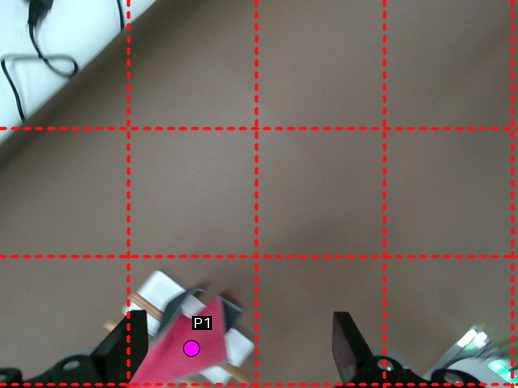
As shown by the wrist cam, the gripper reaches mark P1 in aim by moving down.
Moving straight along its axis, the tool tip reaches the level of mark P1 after 0.320 m.
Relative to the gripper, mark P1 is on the left.
